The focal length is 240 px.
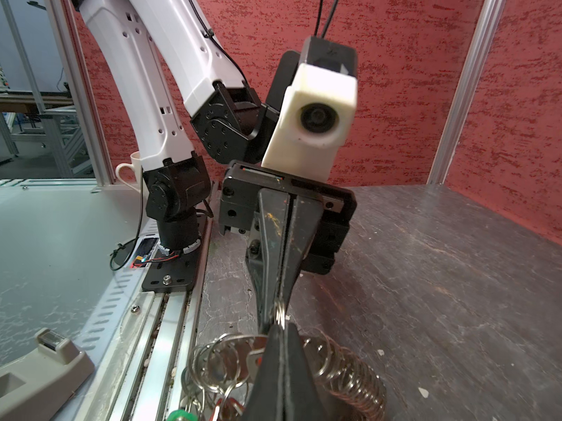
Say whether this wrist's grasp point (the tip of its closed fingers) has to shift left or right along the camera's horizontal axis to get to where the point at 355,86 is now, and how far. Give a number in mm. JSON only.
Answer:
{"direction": "right", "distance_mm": 38}

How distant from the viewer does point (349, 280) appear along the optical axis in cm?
37.5

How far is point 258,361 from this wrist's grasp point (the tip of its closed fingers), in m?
0.02

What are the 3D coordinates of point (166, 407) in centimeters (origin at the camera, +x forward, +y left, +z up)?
(22.7, 10.8, -17.3)

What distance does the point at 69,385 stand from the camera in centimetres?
22.0

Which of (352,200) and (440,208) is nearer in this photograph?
(352,200)

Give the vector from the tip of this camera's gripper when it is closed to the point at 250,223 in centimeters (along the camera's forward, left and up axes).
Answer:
(9.1, 2.2, 3.8)

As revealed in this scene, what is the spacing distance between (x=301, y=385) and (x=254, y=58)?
0.66 m

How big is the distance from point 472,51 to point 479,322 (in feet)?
2.30

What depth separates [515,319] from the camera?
0.33 m

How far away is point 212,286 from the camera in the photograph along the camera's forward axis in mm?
352

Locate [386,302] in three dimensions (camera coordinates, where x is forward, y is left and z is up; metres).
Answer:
(0.342, -0.150, -0.122)

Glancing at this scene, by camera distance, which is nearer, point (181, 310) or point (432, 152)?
point (181, 310)

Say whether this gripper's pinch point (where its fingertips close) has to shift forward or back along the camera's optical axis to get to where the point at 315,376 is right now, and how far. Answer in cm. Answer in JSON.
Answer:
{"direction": "forward", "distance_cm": 2.2}

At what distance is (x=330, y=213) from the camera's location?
186mm

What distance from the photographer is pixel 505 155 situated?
0.61 meters

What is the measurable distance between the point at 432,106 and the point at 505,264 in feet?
1.59

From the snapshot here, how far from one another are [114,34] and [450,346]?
537 mm

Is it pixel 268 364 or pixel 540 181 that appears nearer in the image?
pixel 268 364

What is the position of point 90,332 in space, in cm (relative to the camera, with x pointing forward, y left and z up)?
(27.9, 22.3, -13.4)

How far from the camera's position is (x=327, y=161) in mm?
164

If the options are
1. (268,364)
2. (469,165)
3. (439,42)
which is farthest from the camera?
(469,165)

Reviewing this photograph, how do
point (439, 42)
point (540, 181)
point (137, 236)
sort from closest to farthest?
1. point (137, 236)
2. point (540, 181)
3. point (439, 42)

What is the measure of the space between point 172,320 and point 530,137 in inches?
32.32

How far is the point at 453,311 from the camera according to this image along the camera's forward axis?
335 millimetres

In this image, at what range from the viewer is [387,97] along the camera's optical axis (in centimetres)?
67.9

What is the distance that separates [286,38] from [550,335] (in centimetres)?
69.5
